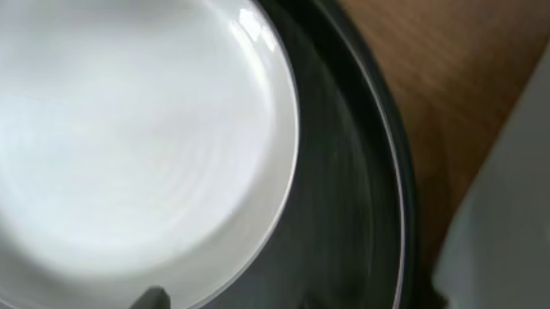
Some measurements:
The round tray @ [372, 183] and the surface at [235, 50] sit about 99mm from each other.
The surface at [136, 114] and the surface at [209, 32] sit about 57mm from each other.
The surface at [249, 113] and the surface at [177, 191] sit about 54mm from each other.
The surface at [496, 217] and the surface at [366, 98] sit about 82mm from each other.
